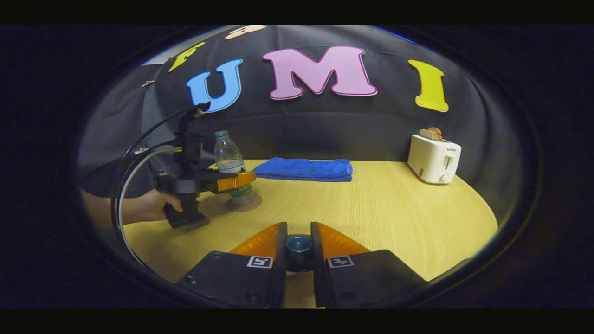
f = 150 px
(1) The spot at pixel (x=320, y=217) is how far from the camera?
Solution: ~320mm
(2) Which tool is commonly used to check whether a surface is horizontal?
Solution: A spirit level
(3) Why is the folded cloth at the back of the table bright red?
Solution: The folded cloth is not red; it is blue.
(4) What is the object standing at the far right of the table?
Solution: It is a toaster.
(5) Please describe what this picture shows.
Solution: A wide-angle view from a gripper shows a wooden-looking table with a folded blue cloth, a white toaster and a clear bottle beside a second, hand-held gripper, with colourful letters on the dark backdrop behind.
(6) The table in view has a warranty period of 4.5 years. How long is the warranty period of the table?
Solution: 4.5 years
